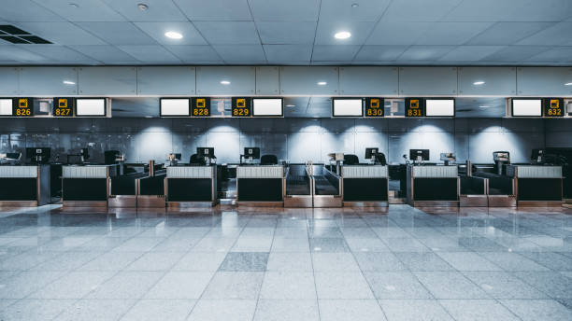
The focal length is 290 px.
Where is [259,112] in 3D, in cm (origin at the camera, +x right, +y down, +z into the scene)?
(-67, -121, 726)

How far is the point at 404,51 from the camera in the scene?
625 cm

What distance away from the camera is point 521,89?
24.1 feet

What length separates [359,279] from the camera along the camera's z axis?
310 cm

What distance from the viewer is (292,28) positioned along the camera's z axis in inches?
198

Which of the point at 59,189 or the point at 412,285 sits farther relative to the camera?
the point at 59,189

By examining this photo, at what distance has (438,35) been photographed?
17.6 feet

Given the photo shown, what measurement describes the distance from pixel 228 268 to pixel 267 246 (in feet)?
3.01

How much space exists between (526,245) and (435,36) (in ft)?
12.6

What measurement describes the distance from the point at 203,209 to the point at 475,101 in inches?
325

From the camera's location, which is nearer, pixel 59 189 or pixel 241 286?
pixel 241 286

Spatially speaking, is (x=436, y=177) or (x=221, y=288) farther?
(x=436, y=177)

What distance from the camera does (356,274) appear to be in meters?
3.22

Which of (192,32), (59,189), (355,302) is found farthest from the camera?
(59,189)

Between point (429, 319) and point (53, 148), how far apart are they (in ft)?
49.5

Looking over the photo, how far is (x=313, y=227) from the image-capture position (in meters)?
5.47

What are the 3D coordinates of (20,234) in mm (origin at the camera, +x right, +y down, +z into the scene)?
(-4532, 1266, 4914)

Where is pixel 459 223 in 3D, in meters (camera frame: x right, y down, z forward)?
(3.42, 1.24, 5.68)

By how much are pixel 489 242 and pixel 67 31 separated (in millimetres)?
7902

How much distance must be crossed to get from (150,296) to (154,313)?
13.4 inches

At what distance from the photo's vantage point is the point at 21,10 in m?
4.38

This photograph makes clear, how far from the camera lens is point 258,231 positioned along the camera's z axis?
511cm

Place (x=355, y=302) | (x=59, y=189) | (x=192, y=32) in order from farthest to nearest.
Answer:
1. (x=59, y=189)
2. (x=192, y=32)
3. (x=355, y=302)
